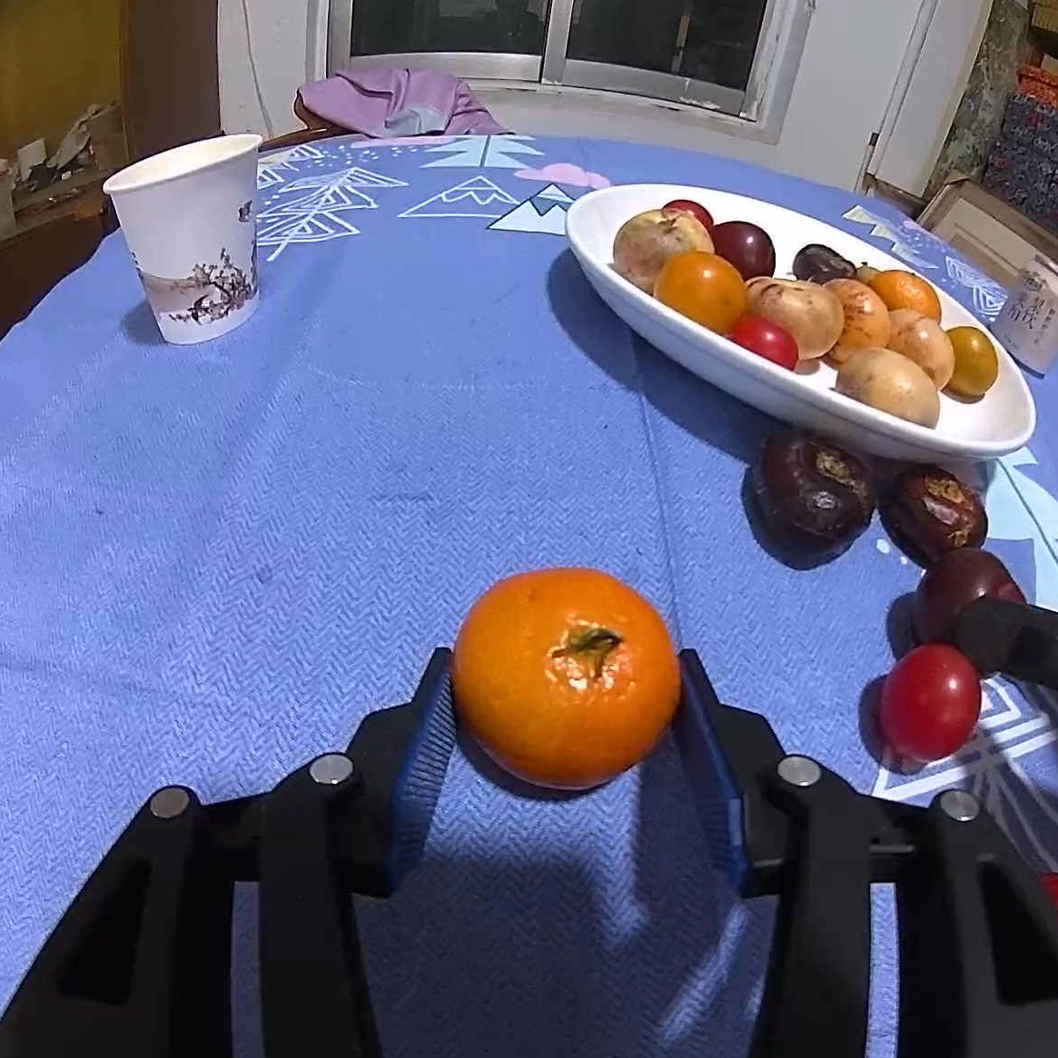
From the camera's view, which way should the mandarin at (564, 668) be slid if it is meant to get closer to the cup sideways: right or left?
Left.
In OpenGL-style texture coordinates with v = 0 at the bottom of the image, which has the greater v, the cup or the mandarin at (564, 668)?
The cup.
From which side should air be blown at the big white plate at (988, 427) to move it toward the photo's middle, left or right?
Right.
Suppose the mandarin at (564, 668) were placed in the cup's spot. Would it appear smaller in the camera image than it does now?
Yes.
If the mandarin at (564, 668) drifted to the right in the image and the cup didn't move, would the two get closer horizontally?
No.
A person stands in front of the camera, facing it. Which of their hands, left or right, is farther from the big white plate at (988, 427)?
Right.
